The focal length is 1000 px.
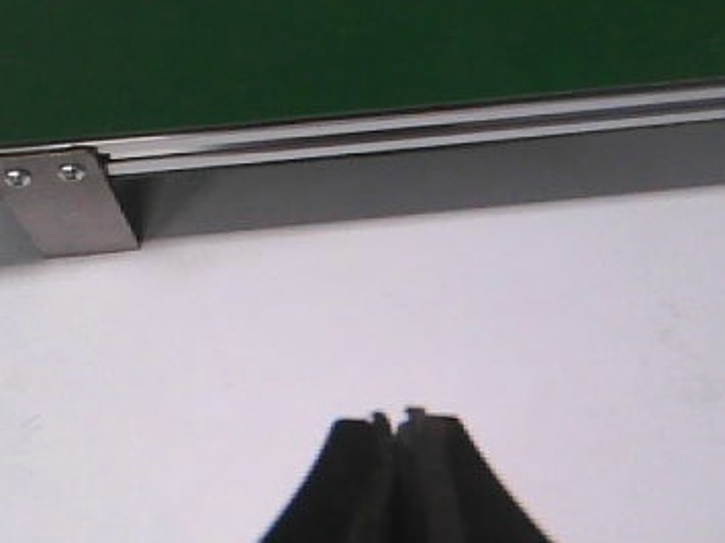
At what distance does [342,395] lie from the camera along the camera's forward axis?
337mm

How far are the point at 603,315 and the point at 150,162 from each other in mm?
162

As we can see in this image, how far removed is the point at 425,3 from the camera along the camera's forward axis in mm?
319

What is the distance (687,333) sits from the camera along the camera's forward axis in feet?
1.130

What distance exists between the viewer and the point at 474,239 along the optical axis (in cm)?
36.0

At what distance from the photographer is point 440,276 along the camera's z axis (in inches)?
13.95

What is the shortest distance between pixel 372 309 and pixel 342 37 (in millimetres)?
94

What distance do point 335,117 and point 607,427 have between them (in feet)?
0.447

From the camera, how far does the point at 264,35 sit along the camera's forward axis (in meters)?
0.314

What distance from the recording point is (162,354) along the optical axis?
1.128ft

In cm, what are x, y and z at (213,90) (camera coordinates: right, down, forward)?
(-4.5, -5.5, 30.6)

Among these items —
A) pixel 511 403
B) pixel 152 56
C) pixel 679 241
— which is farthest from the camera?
pixel 679 241

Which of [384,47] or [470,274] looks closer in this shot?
[384,47]

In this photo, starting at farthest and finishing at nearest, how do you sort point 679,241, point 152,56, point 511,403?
point 679,241
point 511,403
point 152,56

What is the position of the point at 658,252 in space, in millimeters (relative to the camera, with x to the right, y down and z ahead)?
(106, -7, 357)

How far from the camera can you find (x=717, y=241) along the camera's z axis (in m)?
0.358

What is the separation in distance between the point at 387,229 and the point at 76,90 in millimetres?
117

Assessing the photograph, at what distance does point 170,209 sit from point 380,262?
79 millimetres

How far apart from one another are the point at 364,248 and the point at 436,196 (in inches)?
1.32

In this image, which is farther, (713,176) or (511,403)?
(713,176)

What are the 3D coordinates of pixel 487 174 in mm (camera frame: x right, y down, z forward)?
(46, -36, 370)

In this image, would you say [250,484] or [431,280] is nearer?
[250,484]

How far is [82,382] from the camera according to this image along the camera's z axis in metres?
0.340
